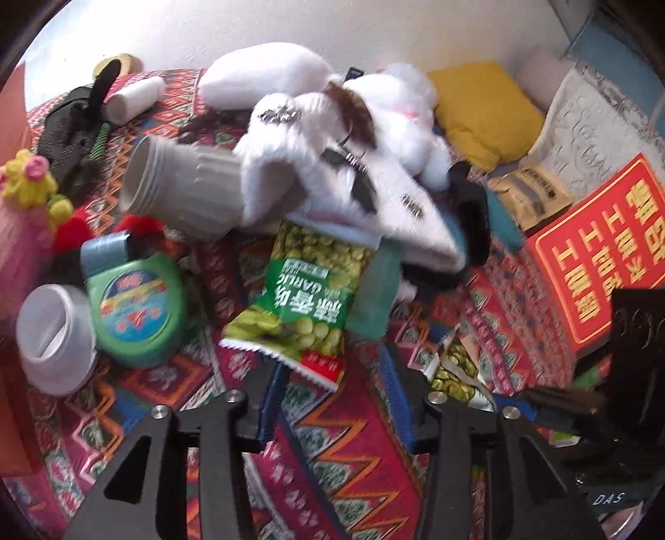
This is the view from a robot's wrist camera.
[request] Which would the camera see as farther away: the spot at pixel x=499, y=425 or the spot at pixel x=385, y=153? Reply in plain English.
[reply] Looks like the spot at pixel x=385, y=153.
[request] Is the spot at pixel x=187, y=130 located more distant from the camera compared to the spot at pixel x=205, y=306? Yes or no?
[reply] yes
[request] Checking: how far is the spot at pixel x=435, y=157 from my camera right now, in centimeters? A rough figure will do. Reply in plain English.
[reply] Around 28 centimetres.
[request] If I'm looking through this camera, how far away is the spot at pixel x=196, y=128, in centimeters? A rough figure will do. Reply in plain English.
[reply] Roughly 19 centimetres from the viewpoint.
